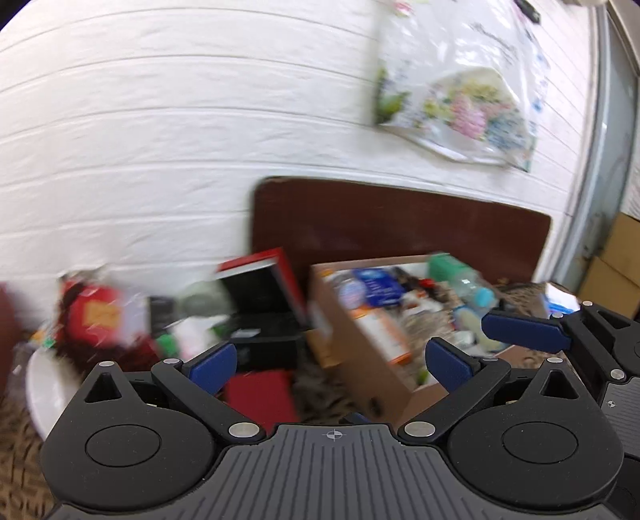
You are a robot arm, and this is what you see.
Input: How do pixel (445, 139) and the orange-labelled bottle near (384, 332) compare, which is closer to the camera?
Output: The orange-labelled bottle near (384, 332) is nearer.
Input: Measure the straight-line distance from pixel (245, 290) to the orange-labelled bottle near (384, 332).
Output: About 205 millimetres apart.
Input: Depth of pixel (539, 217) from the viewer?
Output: Somewhere near 696 millimetres.
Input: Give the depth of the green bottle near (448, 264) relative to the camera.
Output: Close to 513 millimetres.
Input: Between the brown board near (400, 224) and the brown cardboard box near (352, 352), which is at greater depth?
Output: The farther one is the brown board.
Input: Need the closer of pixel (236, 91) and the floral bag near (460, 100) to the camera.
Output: Should be pixel (236, 91).
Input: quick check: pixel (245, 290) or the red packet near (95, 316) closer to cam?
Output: The red packet near (95, 316) is in front.
